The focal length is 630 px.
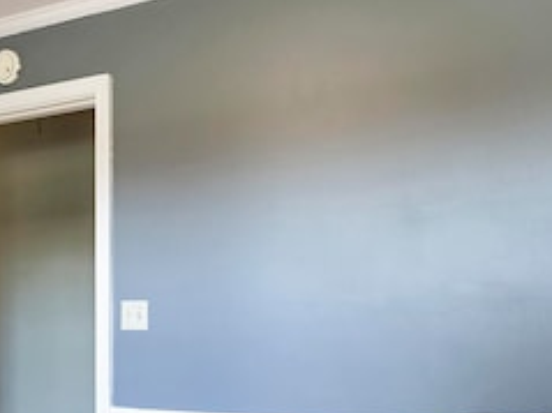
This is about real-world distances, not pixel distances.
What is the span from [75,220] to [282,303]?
199 centimetres

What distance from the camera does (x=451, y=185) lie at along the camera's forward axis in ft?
7.36

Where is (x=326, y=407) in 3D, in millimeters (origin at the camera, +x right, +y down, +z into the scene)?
(169, 701, 2201)

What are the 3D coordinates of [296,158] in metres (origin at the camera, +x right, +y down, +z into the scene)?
(0.05, -0.16, 2.37)

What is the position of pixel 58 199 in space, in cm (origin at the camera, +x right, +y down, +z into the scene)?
(-136, -5, 384)

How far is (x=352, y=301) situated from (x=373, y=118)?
622mm

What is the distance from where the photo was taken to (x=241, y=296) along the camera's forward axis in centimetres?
233

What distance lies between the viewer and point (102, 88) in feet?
8.46

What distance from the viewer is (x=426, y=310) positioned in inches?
86.3

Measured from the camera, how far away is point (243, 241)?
2361 millimetres

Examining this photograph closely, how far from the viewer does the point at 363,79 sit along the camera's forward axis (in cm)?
236

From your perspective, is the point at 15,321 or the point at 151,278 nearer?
the point at 151,278

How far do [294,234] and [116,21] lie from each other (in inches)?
45.2

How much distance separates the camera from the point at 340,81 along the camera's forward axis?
7.81 feet

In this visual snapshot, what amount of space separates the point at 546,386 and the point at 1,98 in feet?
7.70

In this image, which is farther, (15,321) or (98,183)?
(15,321)

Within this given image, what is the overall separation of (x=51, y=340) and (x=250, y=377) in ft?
6.45

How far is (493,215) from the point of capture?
7.22 ft

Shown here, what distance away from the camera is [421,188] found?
2263mm

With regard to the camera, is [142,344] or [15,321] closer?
[142,344]

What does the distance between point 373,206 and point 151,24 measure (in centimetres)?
113
